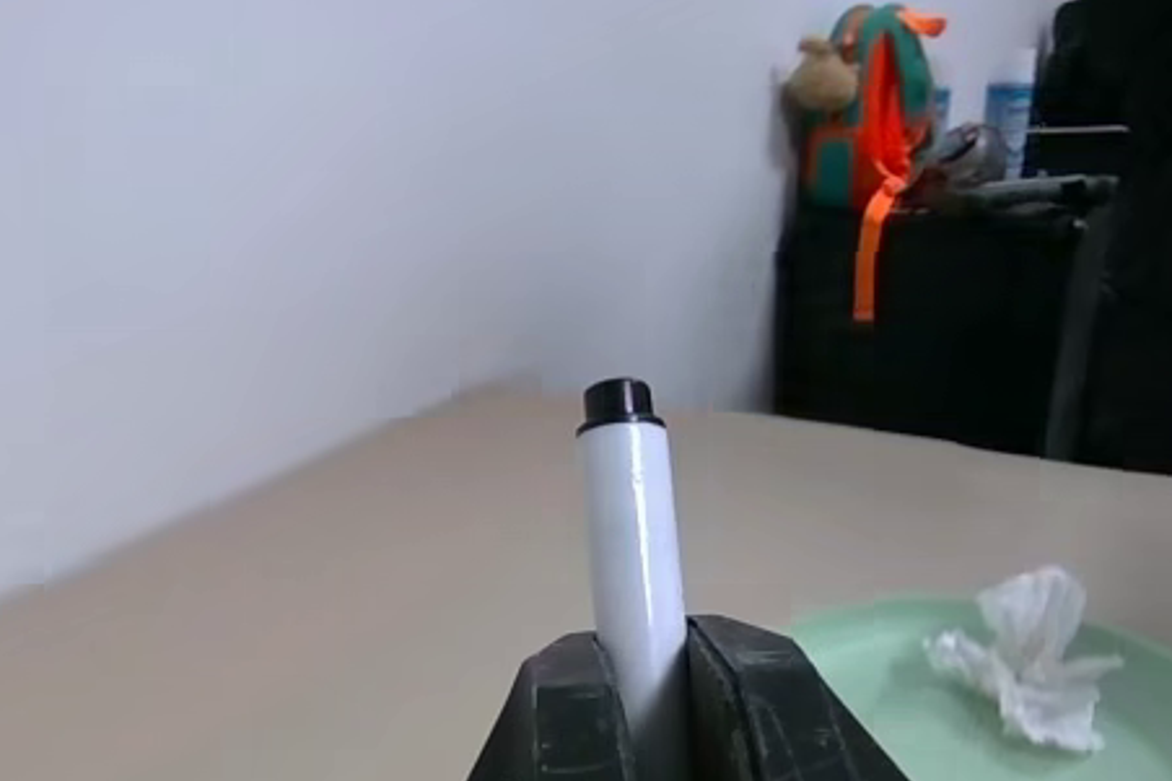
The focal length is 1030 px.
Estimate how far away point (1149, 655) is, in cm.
39.1
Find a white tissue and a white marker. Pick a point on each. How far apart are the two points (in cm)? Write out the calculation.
White tissue: at (1046, 691), depth ≈ 38.9 cm
White marker: at (626, 439), depth ≈ 9.9 cm
Offset in the image plane ≈ 19.6 cm
Depth offset = 38.9 - 9.9 = 29.0 cm
Total distance = √(offset in the image plane² + depth offset²) = √(19.6² + 29.0²) = 35.0 cm
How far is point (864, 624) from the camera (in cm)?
43.6
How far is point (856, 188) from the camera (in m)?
1.243
